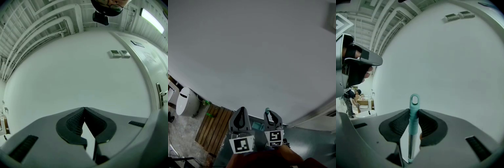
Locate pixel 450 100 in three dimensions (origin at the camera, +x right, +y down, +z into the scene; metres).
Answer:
(0.104, 0.054, 0.152)

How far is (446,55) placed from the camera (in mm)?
175

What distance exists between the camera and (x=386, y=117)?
0.06 m

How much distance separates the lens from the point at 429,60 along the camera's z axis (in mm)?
217

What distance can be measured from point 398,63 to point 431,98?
391 mm

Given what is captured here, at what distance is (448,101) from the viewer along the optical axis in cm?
15.7

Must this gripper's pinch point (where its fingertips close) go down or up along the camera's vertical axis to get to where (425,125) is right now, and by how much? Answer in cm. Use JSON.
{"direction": "down", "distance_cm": 2.4}

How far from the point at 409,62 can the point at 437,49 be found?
18.5 cm

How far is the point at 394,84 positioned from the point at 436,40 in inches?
16.58

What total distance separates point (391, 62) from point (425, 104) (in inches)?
25.50

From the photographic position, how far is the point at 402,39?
0.46 m

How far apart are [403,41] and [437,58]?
0.50m

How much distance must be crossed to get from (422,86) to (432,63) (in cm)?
11.0

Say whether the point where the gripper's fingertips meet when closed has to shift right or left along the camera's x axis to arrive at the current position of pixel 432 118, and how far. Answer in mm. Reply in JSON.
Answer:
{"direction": "right", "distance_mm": 40}

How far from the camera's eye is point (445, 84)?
0.560 feet

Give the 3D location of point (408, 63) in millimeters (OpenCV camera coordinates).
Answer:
(-75, -137, 307)

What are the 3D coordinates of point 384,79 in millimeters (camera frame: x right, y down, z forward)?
(-537, -74, 636)

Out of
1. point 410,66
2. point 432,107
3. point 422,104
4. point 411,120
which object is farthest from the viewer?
point 410,66

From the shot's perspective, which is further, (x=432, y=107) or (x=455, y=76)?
(x=432, y=107)

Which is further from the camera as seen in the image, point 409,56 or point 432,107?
point 409,56

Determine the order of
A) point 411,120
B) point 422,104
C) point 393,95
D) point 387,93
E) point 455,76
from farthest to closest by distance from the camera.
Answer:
point 387,93 → point 393,95 → point 422,104 → point 455,76 → point 411,120

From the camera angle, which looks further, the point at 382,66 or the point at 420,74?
the point at 382,66

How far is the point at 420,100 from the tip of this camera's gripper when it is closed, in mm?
119

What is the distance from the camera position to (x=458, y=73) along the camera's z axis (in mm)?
147

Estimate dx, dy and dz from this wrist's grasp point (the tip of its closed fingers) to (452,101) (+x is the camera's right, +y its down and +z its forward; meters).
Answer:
(0.129, 0.005, 0.044)

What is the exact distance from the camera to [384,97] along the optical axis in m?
0.54

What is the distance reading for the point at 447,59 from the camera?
0.567 feet
